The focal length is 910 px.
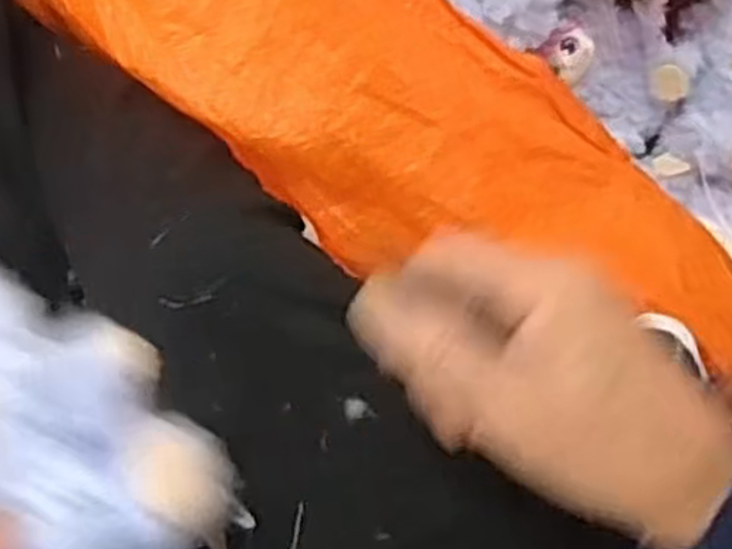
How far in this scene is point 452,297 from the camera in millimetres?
297

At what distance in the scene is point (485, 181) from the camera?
0.45 meters

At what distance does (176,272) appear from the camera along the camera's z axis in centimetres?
37.9

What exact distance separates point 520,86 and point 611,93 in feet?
0.82

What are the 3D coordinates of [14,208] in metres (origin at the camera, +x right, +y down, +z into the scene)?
(-0.196, -0.036, 0.482)

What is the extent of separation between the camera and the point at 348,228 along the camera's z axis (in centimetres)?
46.8

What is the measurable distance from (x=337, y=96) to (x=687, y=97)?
0.37m

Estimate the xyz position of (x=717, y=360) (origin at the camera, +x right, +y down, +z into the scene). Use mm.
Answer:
(161, 37, 498)

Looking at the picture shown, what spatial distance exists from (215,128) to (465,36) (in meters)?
0.13

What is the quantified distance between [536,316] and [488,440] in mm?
39

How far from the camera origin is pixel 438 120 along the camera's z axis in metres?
0.44

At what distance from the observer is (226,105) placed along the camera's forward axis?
444mm

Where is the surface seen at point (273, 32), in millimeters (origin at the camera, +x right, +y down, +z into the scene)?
(-44, -113, 417)

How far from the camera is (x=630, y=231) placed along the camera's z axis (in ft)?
1.66

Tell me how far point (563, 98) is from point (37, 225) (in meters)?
0.29

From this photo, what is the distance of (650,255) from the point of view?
50.4cm

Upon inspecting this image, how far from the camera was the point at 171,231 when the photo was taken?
0.39m

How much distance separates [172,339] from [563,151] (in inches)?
9.21
